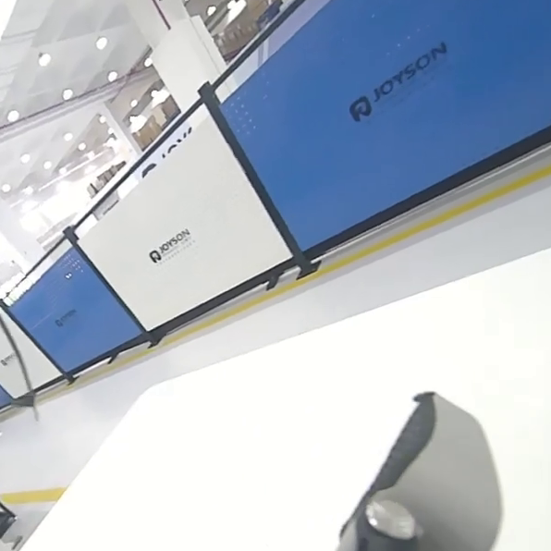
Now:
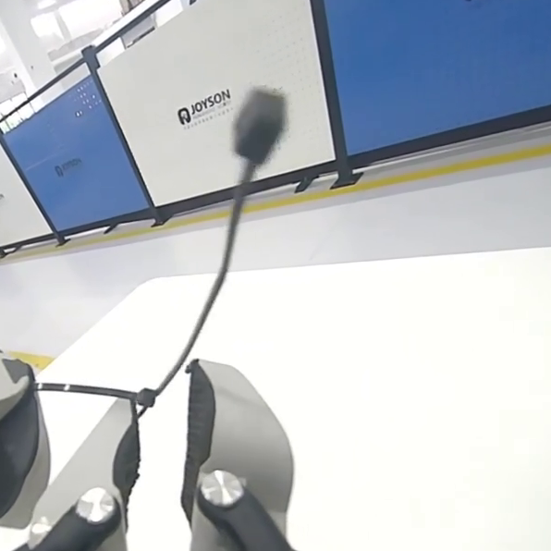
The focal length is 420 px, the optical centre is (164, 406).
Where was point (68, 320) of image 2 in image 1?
[89, 448]
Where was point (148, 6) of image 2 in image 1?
[110, 186]
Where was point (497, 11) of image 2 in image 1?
[385, 122]
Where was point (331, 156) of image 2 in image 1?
[288, 255]
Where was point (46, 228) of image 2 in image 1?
[56, 372]
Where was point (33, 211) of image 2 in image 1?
[42, 360]
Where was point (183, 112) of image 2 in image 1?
[154, 253]
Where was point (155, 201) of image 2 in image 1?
[146, 326]
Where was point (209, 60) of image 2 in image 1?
[165, 212]
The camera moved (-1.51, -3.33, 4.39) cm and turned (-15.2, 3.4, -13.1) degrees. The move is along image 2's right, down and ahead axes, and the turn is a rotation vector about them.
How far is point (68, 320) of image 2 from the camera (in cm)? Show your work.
Match in image 1: (89, 448)
Lens distortion: small
With the camera's turn undone = (89, 448) rotated by (15.2, -3.4, 13.1) degrees = (67, 315)
Disparity in y = 315 − 320 = -5 px, too small to triangulate
Depth ≈ 225.0 cm
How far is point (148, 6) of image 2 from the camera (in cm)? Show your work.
Match in image 1: (110, 186)
Lens distortion: too large to triangulate
Depth ≈ 214.4 cm
